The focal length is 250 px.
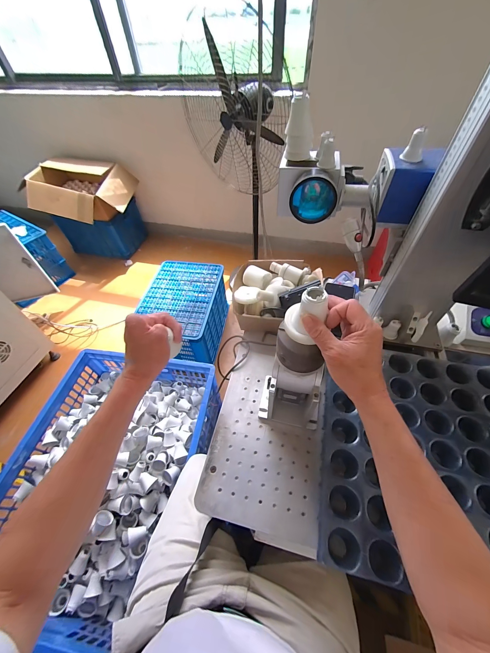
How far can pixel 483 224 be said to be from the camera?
1.221ft

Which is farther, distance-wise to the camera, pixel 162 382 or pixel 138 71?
pixel 138 71

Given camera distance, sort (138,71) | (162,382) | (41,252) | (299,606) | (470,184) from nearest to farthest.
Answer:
(470,184) → (299,606) → (162,382) → (138,71) → (41,252)

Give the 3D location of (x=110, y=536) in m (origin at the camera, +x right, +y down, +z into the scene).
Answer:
(-0.431, 0.677, 0.790)

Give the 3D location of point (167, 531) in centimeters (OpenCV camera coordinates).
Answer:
(-16.6, 44.4, 53.3)

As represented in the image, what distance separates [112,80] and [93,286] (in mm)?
1520

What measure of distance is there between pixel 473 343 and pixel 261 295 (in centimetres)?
53.8

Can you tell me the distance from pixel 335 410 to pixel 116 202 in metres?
2.20

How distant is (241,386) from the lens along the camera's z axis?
1.856 ft

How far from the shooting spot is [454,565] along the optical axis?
23.4 cm

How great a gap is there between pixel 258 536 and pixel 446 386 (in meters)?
0.45

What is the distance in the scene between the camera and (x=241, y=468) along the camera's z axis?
46.8 cm

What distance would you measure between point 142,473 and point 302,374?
2.502ft

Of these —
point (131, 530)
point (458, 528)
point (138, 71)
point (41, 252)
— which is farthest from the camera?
point (41, 252)

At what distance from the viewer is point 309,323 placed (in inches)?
12.01

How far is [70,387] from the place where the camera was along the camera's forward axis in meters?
1.08

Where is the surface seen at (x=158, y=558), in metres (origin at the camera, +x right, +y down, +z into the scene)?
(-0.167, 0.450, 0.476)

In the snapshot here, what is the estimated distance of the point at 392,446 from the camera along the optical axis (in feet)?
0.89

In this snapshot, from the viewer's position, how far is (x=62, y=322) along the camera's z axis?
183.9cm

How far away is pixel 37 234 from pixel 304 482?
248.7 cm

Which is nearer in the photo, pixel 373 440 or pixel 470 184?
pixel 373 440

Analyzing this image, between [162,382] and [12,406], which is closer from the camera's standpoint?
[162,382]

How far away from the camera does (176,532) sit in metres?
0.52
